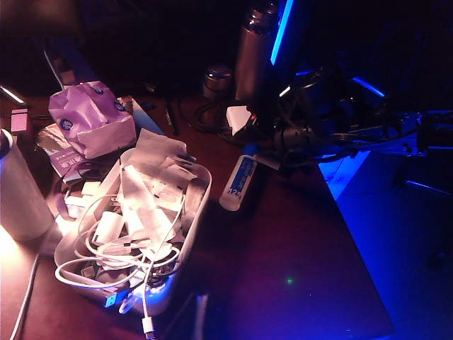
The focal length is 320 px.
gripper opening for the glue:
4 centimetres
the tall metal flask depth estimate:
67 centimetres
